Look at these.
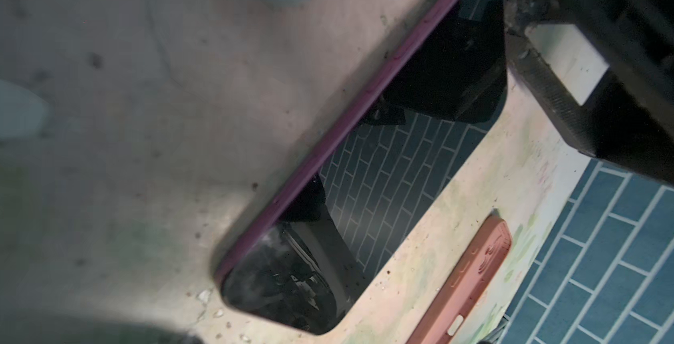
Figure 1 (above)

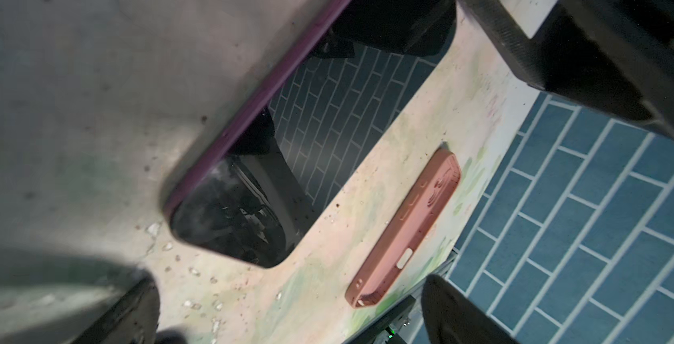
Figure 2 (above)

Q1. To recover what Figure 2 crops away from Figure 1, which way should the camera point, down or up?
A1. up

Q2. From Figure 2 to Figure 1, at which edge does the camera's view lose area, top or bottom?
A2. bottom

